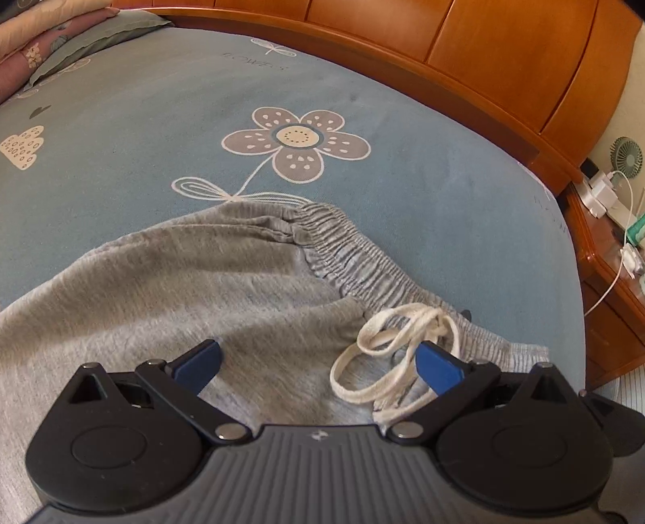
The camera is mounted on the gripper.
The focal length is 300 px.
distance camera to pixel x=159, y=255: 0.163 m
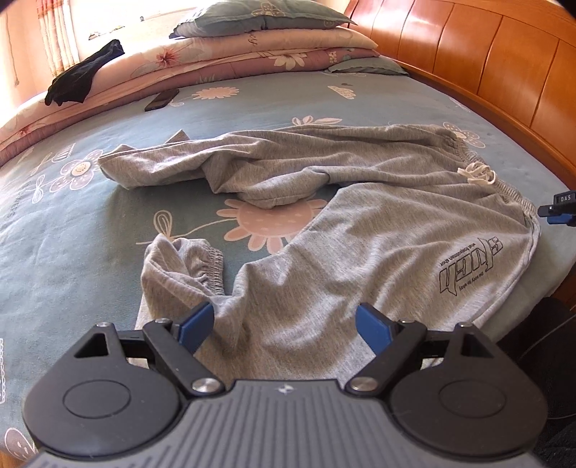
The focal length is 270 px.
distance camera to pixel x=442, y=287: 0.274 m
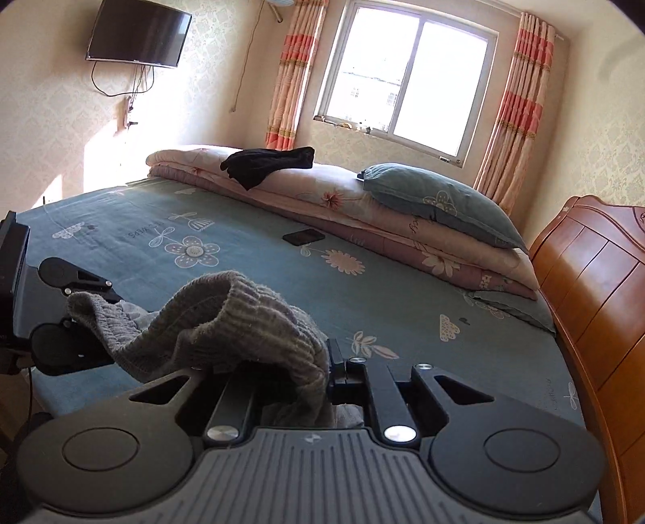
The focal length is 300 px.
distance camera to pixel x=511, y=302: 0.974 m
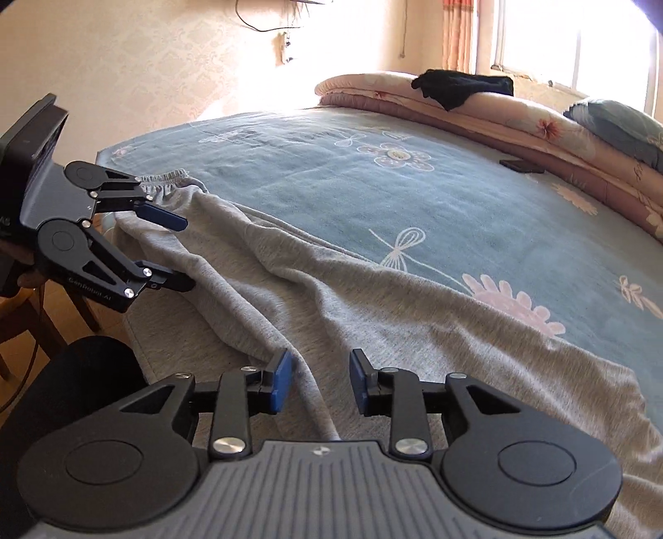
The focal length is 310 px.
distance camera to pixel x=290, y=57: 1.490 m
